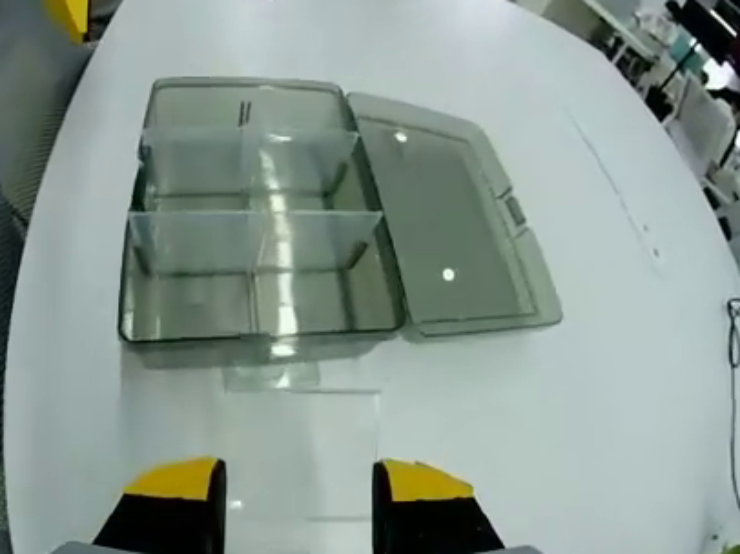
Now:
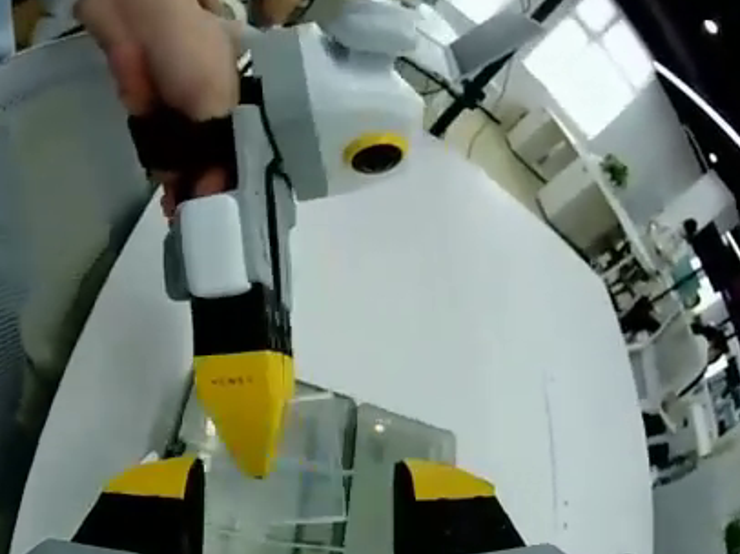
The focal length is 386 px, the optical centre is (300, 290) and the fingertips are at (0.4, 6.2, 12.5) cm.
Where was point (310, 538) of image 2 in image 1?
[354, 253]
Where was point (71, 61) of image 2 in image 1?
out of view
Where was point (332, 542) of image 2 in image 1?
[379, 245]
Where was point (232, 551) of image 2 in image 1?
[265, 294]
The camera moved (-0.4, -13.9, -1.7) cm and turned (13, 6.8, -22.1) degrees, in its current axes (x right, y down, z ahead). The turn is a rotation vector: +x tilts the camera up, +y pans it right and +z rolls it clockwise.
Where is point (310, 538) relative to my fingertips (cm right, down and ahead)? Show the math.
Same point in image 1: (354, 253)
Lens distortion: too large to triangulate
Depth by eye ≈ 22.7 cm
Right of the camera ≈ 0.7 cm
Down from the camera ≈ 17.2 cm
Offset = (right, down, depth) - fingertips = (0.7, 17.2, 22.7) - (0.4, 6.2, 12.5) = (0.3, 11.0, 10.2) cm
If I closed now, would that point be between the fingertips? no
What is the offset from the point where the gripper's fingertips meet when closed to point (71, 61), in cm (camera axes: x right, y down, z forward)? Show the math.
Same point in image 1: out of view, so can't triangulate
Depth by eye ≈ 18.0 cm
Right of the camera ≈ -14.4 cm
Down from the camera ≈ -14.5 cm
Offset = (right, down, depth) - fingertips = (-14.4, -14.5, 18.0) - (0.4, 6.2, 12.5) = (-14.8, -20.7, 5.5) cm
If I closed now, would that point be between the fingertips? no
